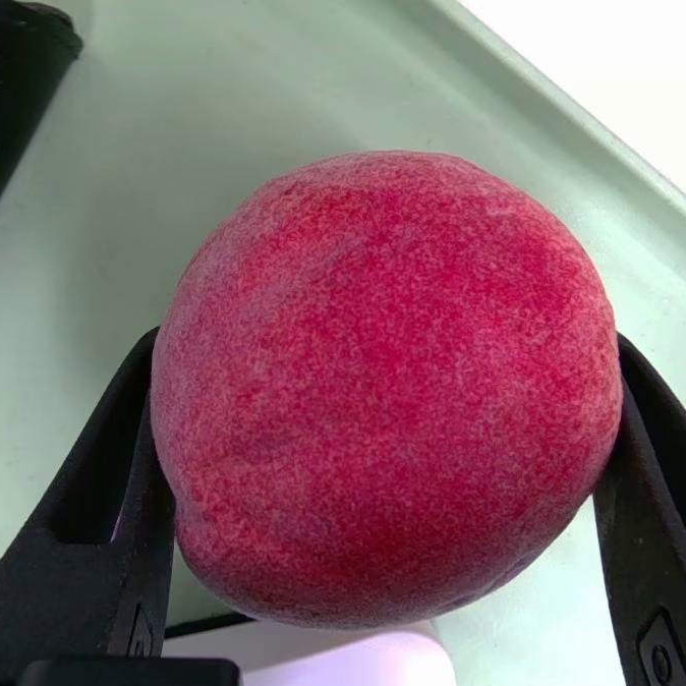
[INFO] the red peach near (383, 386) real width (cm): 6.4
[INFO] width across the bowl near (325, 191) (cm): No bowl visible.
